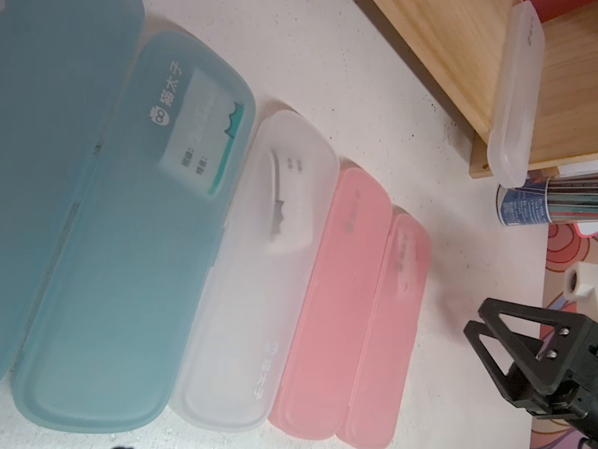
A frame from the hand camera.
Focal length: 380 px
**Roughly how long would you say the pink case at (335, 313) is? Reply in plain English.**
The longest side of the pink case at (335, 313) is approximately 21.6 centimetres.

